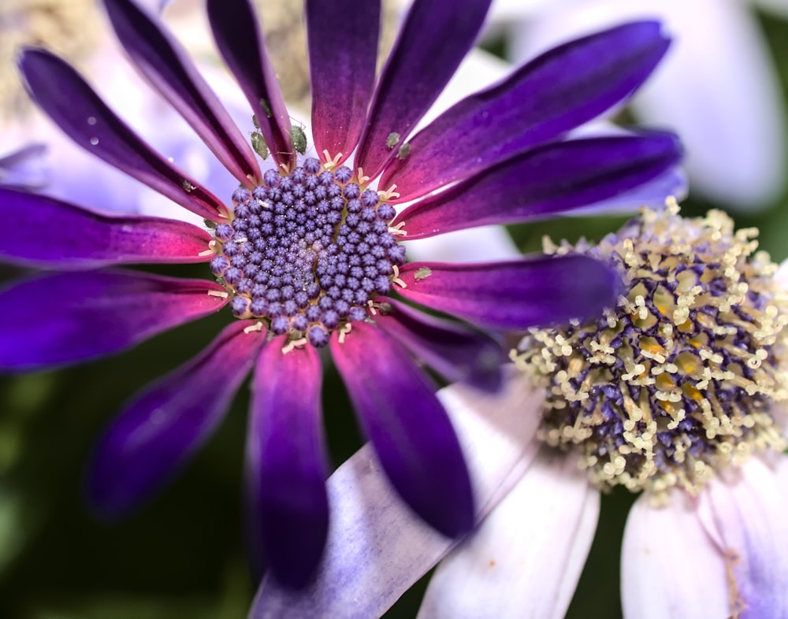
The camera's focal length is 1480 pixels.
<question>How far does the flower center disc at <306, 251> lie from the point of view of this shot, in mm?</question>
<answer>Its depth is about 99 mm.</answer>
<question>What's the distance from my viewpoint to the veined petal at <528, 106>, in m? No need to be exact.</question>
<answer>Somewhere near 0.10 m.</answer>
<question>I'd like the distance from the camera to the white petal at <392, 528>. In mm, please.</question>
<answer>It's about 97 mm away.</answer>
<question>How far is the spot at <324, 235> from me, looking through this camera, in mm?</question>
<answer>The camera is 99 mm from the spot at <324, 235>.</answer>
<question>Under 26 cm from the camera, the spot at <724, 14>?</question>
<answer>yes</answer>
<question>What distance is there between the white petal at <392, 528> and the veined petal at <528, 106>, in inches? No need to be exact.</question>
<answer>Roughly 1 in in a straight line.</answer>
